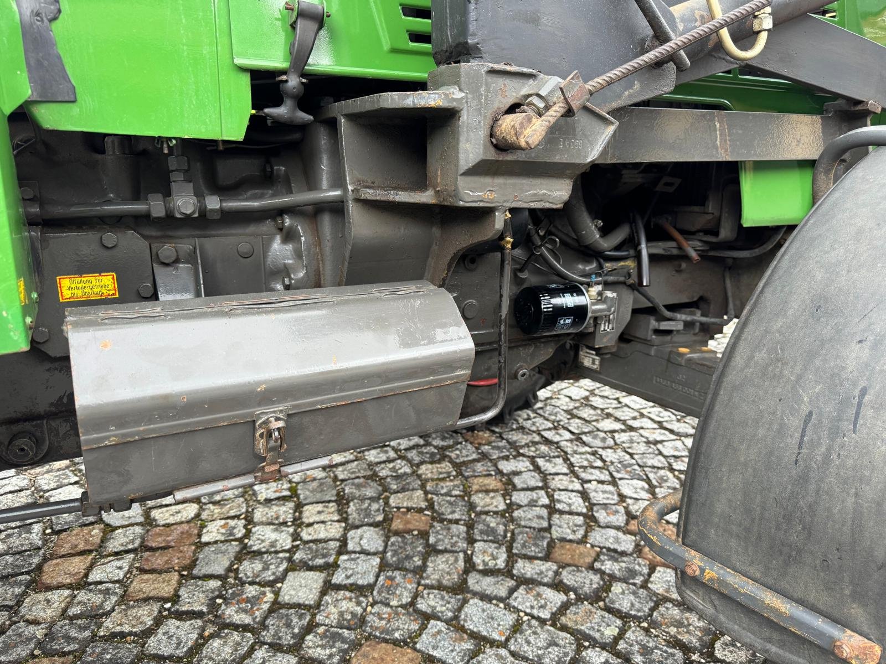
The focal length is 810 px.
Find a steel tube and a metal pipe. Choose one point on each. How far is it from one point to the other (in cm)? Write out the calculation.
Steel tube: at (243, 480), depth ≈ 109.3 cm
Metal pipe: at (500, 336), depth ≈ 133.6 cm
Offset in the image plane ≈ 41.6 cm
Depth offset = 133.6 - 109.3 = 24.3 cm
Straight-line distance = √(offset in the image plane² + depth offset²) = √(41.6² + 24.3²) = 48.2 cm
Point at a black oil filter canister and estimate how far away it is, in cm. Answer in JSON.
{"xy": [552, 309], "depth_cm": 155.5}
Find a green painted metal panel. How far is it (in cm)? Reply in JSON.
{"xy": [775, 192], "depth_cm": 153.2}
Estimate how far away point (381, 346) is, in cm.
108.5
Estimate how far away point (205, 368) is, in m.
0.99
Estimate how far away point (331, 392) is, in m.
1.06
